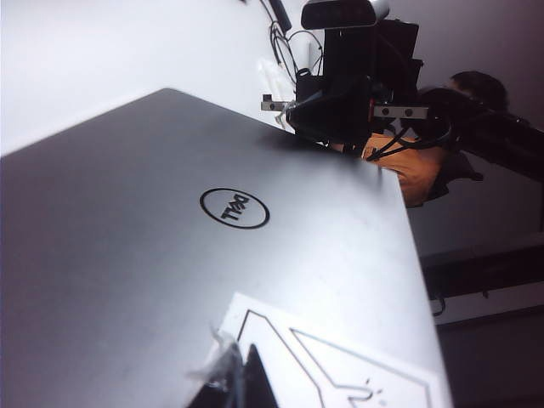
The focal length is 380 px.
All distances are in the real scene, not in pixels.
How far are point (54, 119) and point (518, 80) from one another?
1.483 m

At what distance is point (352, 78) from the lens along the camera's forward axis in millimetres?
343

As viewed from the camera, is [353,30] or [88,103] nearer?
[88,103]

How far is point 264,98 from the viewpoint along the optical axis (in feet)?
1.374

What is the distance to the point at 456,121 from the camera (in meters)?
0.417

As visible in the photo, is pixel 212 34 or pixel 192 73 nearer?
pixel 192 73

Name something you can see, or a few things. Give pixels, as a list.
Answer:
- round Dell logo (235, 209)
- white sticker (339, 365)

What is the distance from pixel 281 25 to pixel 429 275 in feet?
2.111

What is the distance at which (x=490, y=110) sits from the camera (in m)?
0.415

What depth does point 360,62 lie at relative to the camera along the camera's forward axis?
13.67 inches

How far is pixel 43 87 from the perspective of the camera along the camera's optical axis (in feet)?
0.821

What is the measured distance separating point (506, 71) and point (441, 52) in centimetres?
23.0

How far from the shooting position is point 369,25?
333mm

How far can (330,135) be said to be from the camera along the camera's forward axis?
33.8cm

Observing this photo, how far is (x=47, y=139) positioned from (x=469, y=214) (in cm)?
154.5

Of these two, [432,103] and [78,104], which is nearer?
[78,104]

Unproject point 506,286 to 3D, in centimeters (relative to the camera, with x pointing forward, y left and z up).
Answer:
(48.8, -28.5, -10.2)

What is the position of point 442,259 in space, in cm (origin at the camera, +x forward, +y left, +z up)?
(50.4, -21.2, -7.1)
